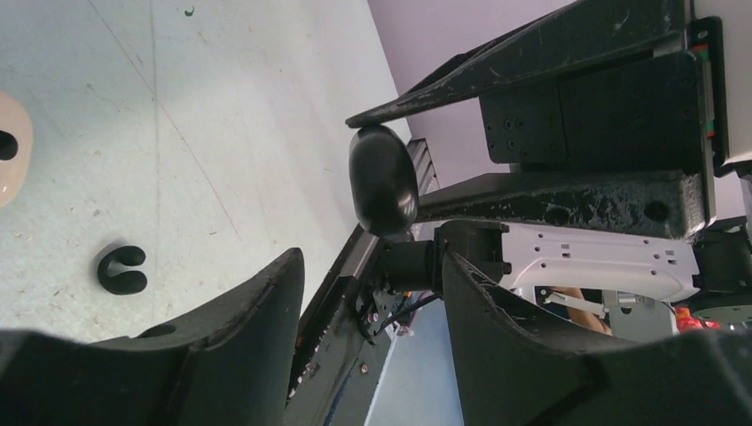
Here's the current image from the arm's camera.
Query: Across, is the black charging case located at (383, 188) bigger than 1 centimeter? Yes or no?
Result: yes
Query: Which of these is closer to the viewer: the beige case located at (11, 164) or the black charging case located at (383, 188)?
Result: the black charging case
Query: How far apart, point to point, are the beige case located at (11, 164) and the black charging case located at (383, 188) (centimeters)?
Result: about 16 centimeters
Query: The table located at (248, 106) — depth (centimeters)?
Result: about 32 centimeters
